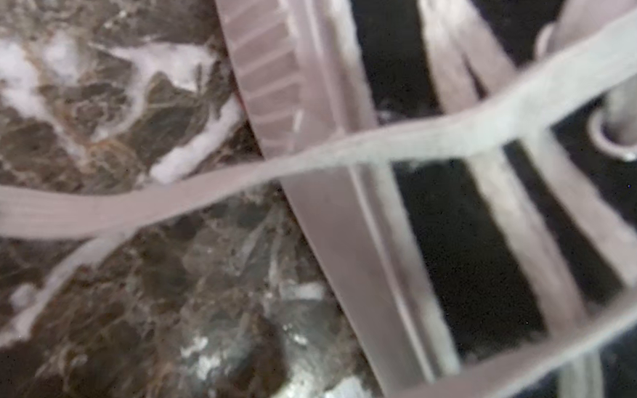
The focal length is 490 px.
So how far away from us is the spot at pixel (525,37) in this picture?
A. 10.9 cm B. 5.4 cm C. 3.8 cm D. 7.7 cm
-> D
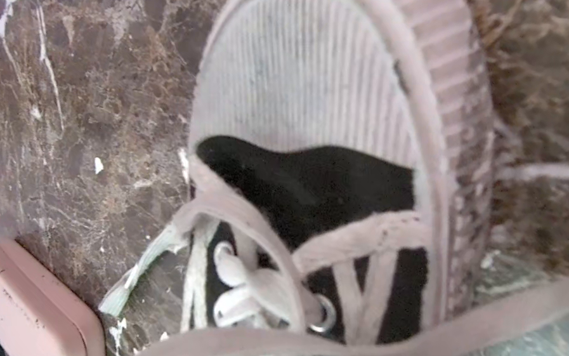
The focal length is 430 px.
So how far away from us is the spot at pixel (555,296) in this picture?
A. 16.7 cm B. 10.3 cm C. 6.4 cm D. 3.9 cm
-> B
